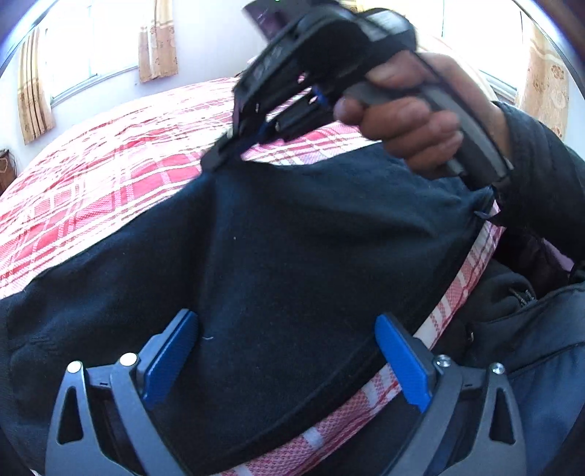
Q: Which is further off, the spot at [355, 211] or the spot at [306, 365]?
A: the spot at [355, 211]
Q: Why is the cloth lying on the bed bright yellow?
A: The cloth lying on the bed is actually dark, close to black or navy, not yellow.
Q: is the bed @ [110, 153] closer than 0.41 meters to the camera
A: yes
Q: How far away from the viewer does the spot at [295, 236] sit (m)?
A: 0.136 meters
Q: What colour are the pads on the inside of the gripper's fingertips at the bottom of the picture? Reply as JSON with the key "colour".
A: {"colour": "blue"}
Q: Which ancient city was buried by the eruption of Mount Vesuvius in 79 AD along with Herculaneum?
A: Pompeii
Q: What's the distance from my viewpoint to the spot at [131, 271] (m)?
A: 0.106 meters
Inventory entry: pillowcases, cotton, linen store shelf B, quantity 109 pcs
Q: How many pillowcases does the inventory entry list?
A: The entry lists 109 pcs of pillowcases.
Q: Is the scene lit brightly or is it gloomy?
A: Brightly, with daylight from windows
